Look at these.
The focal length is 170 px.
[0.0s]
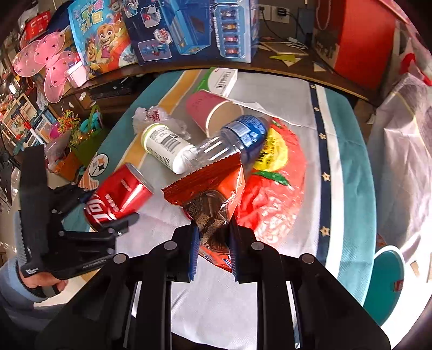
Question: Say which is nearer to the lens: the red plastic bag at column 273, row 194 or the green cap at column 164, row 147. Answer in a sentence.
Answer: Of the red plastic bag at column 273, row 194 and the green cap at column 164, row 147, the lower depth value goes to the red plastic bag.

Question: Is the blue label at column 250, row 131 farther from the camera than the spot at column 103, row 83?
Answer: no

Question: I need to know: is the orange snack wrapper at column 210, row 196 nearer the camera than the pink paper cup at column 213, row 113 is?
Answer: yes

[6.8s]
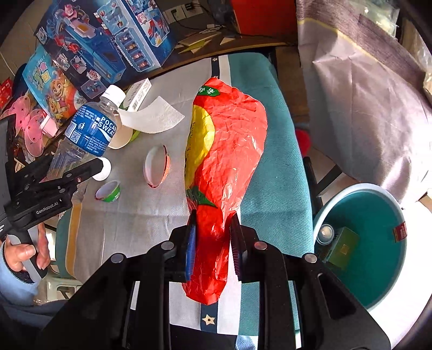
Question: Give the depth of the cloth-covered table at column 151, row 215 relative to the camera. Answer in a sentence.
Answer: The cloth-covered table at column 151, row 215 sits 22.6 cm from the camera.

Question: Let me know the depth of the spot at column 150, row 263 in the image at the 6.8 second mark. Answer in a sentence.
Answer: Looking through the camera, the spot at column 150, row 263 in the image at the 6.8 second mark is about 6.3 cm away.

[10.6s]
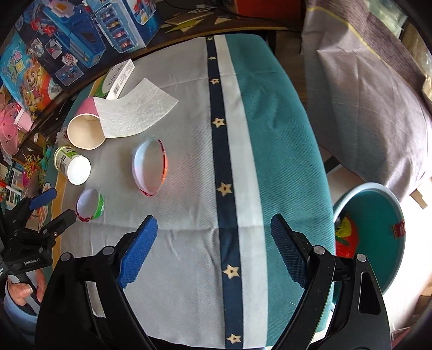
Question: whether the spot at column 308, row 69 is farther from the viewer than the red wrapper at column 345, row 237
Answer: yes

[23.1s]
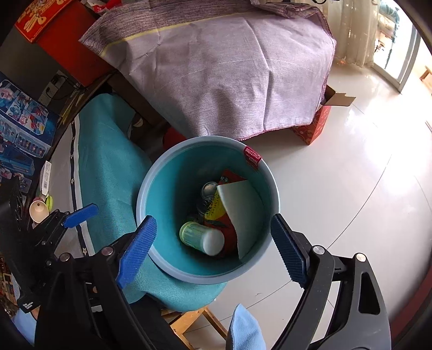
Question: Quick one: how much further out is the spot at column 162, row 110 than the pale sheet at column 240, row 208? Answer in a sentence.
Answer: The range offset of the spot at column 162, row 110 beyond the pale sheet at column 240, row 208 is 8.1 cm.

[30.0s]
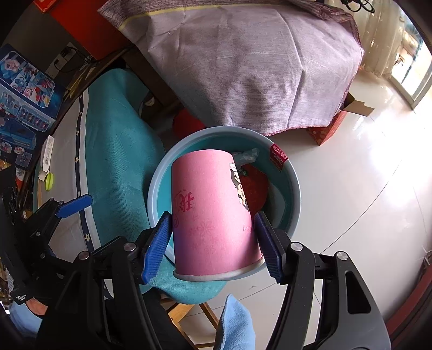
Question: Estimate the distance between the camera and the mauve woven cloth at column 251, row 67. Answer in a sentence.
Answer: In this image, the depth of the mauve woven cloth at column 251, row 67 is roughly 22.6 cm.

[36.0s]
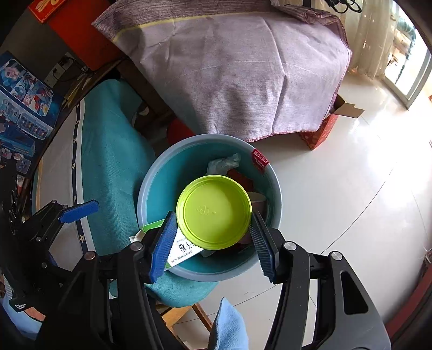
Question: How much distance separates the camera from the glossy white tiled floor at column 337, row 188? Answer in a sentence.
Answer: The glossy white tiled floor at column 337, row 188 is at a depth of 54.4 cm.

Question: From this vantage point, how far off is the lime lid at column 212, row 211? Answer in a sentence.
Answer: Measured from the camera, the lime lid at column 212, row 211 is 12.1 cm away.

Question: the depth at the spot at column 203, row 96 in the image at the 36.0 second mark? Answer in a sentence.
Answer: Along the camera's viewing axis, the spot at column 203, row 96 in the image at the 36.0 second mark is 26.7 cm out.

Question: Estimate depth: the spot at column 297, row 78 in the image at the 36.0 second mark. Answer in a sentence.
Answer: Relative to the camera, the spot at column 297, row 78 in the image at the 36.0 second mark sits at a depth of 24.1 cm.

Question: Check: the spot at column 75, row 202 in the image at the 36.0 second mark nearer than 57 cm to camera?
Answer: yes

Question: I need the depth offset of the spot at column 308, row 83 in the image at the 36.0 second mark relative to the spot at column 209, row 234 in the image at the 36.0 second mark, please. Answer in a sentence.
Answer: Compared with the spot at column 209, row 234 in the image at the 36.0 second mark, the spot at column 308, row 83 in the image at the 36.0 second mark is farther from the lens by 13.8 cm.

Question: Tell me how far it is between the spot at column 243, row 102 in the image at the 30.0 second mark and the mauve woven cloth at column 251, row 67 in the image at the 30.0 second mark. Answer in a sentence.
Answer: Going straight from the spot at column 243, row 102 in the image at the 30.0 second mark to the mauve woven cloth at column 251, row 67 in the image at the 30.0 second mark covers 6.5 cm.

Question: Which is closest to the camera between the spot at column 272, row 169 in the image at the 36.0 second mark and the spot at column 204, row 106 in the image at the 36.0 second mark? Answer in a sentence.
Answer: Out of the spot at column 272, row 169 in the image at the 36.0 second mark and the spot at column 204, row 106 in the image at the 36.0 second mark, closest to the camera is the spot at column 272, row 169 in the image at the 36.0 second mark.

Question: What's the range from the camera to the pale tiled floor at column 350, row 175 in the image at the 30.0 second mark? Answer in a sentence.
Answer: The camera's distance to the pale tiled floor at column 350, row 175 in the image at the 30.0 second mark comes out to 53.0 cm.

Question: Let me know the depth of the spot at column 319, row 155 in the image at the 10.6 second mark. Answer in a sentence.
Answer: The spot at column 319, row 155 in the image at the 10.6 second mark appears at a camera distance of 17.2 cm.

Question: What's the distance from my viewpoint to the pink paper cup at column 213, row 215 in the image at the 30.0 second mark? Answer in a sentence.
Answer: The pink paper cup at column 213, row 215 in the image at the 30.0 second mark has a depth from the camera of 9.4 cm.

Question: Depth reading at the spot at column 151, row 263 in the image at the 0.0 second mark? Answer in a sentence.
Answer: From the lens, the spot at column 151, row 263 in the image at the 0.0 second mark is about 6.1 cm away.

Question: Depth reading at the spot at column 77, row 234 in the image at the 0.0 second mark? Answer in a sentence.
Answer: The spot at column 77, row 234 in the image at the 0.0 second mark appears at a camera distance of 12.0 cm.

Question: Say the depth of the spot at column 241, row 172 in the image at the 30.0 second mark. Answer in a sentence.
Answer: From where the picture was taken, the spot at column 241, row 172 in the image at the 30.0 second mark is about 31.3 cm away.

